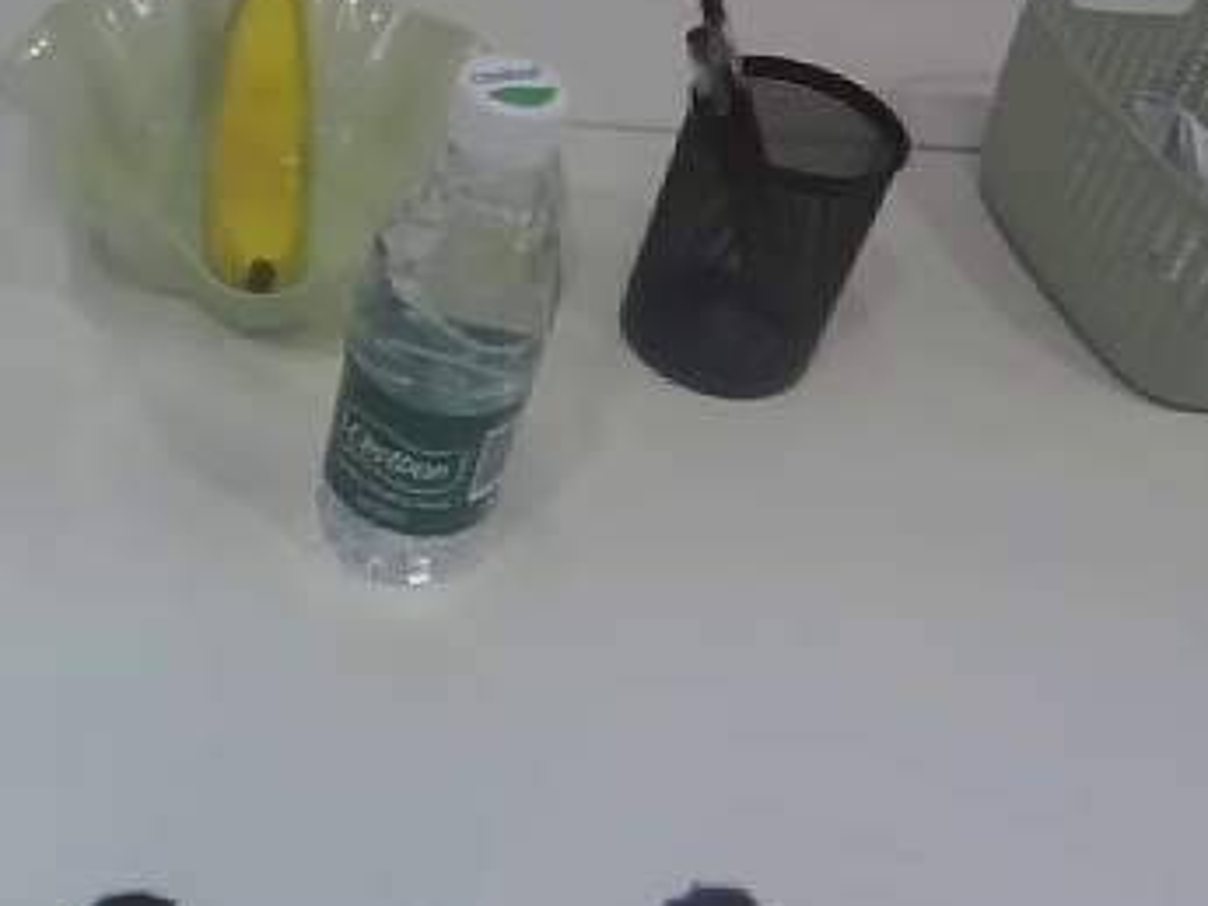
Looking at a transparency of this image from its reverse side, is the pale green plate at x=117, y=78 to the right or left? right
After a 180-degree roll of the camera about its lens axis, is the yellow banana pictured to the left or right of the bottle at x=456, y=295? right
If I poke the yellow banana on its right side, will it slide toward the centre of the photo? no
